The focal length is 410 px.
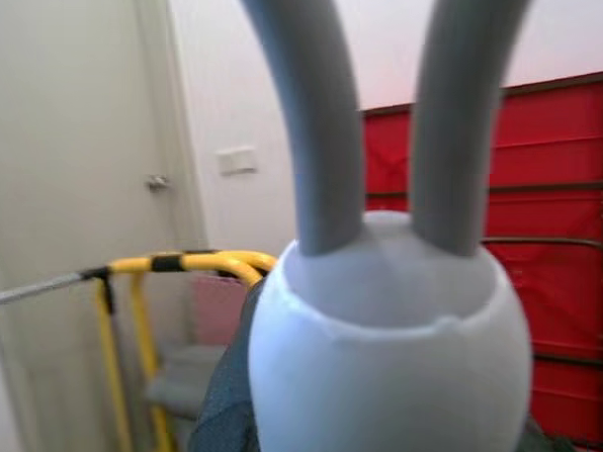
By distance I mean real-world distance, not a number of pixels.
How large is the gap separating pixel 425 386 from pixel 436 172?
3.1cm

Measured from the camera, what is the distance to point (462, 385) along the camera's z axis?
57 mm

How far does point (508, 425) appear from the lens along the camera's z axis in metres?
0.062

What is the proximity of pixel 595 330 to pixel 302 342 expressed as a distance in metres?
1.107

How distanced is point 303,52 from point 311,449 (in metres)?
0.055

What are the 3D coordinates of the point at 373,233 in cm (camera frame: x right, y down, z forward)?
(1.2, 0.1, 6.6)

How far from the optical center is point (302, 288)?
63 mm

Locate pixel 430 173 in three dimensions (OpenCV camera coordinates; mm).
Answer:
(20, -8, 62)

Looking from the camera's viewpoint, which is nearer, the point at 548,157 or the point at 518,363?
the point at 518,363

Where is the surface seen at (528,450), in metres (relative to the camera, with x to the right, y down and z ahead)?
(0.036, 0.036, 0.066)

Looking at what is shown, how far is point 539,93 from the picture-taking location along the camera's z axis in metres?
0.877

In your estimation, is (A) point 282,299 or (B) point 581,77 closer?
(A) point 282,299

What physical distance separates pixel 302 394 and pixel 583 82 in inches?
40.17

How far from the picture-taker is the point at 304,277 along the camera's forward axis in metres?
0.065

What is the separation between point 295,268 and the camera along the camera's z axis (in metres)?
0.067

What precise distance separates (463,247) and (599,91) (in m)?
1.000

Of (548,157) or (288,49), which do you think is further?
(548,157)

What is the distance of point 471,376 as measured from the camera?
57 millimetres

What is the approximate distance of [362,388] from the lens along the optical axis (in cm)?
5.6

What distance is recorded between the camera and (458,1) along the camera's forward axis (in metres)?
0.052
